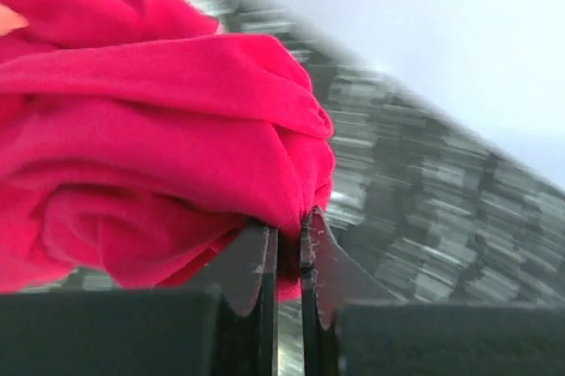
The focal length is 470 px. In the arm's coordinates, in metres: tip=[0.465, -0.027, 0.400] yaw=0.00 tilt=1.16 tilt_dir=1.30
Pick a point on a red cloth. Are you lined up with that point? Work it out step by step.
Red cloth: at (111, 136)
Spot straight below the gripper: (96, 239)
Offset right in the image ≈ -0.056 m (measured parallel to the ground, though from here the point appears right of the landing spot)
Offset up in the image ≈ 0.017 m
Image right, in the arm's axes = (cos(yaw), sin(yaw)) = (cos(0.00), sin(0.00)) = (1.000, 0.000)
Image up, in the arm's axes = (-sin(yaw), cos(yaw)) = (0.000, 1.000)
Move = offset right × image right + offset up × image up = -0.056 × (1.000, 0.000) + 0.017 × (0.000, 1.000) = (-0.056, 0.017) m
New position = tip + move = (0.465, -0.027) + (-0.056, 0.017) = (0.409, -0.010) m
Distance to move = √((-0.056)² + 0.017²) = 0.059 m
Lined up (within 0.02 m)? 0.059 ≥ 0.02, so no
